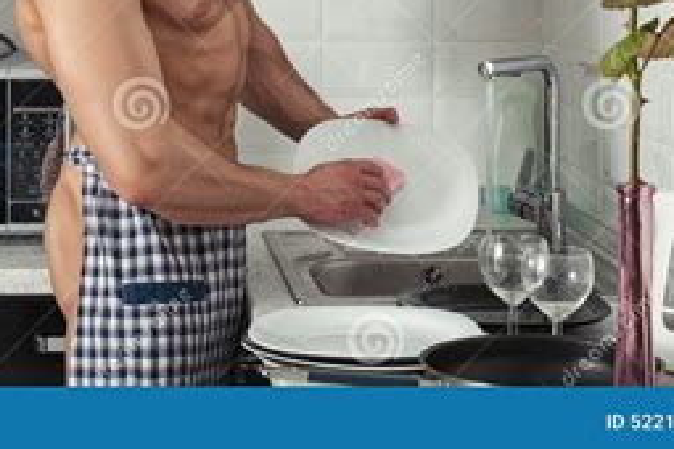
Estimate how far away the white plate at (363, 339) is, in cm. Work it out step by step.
Edge pixels: (246, 334), (482, 334)
Real size: about 23.1 cm
Size in the image = 482 - 246 = 236 px
Focal length: about 1800 px
Depth = focal length * real size / size in the image = 1800 * 23.1 / 236 = 176.2 cm
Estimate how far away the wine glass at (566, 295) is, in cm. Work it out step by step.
Edge pixels: (590, 251), (553, 334)
Real size: about 8.2 cm
Size in the image = sqrt((590 - 553)^2 + (334 - 251)^2) = 91 px
Depth = focal length * real size / size in the image = 1800 * 8.2 / 91 = 162.2 cm
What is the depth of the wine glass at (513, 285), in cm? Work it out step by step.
Edge pixels: (513, 231), (513, 333)
Real size: about 9.4 cm
Size in the image = 333 - 231 = 102 px
Depth = focal length * real size / size in the image = 1800 * 9.4 / 102 = 165.9 cm
